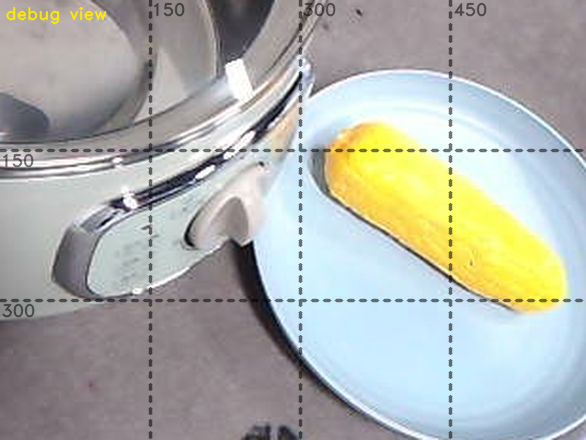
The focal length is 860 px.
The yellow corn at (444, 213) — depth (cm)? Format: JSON {"answer_cm": 41.1}
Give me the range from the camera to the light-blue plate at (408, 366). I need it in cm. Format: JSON {"answer_cm": 40.0}
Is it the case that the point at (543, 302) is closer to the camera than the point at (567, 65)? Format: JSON {"answer": true}
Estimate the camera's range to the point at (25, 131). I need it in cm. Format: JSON {"answer_cm": 37.2}
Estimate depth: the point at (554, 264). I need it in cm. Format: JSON {"answer_cm": 41.8}
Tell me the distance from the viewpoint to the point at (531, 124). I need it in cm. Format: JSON {"answer_cm": 47.0}
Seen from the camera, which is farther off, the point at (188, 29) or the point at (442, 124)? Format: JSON {"answer": "point at (442, 124)"}
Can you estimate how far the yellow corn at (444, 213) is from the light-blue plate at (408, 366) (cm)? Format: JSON {"answer_cm": 7.5}
